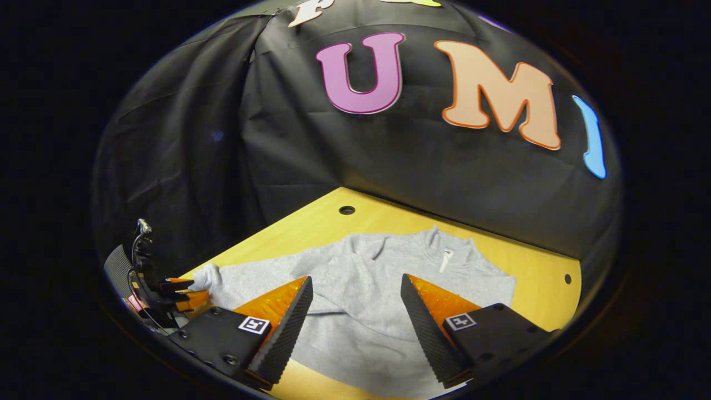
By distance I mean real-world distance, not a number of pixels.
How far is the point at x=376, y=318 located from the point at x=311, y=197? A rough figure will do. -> Approximately 58 centimetres
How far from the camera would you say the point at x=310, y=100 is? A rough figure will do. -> Approximately 48 centimetres
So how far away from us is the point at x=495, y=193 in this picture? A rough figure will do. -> Approximately 38 centimetres
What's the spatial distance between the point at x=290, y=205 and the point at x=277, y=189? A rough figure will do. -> Approximately 10 centimetres
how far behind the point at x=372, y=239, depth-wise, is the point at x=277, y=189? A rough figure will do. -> Approximately 32 centimetres
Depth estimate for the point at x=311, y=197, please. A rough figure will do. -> Approximately 71 centimetres
